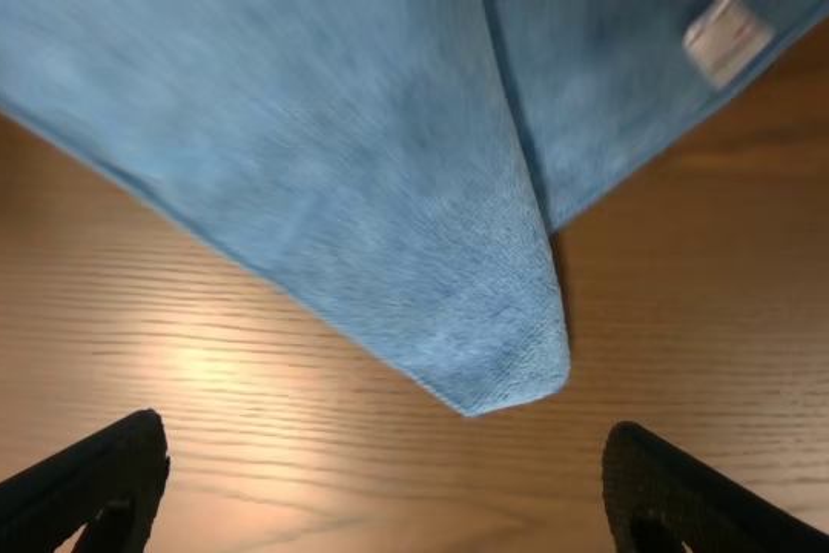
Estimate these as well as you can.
On which side of the small white tag at (726,37), right or left as the camera sees it, should a brace go so it doesn't tip when the gripper pulls it sideways?
Left
Is the horizontal gap from the small white tag at (726,37) to the right edge bigger than half the image width?
No
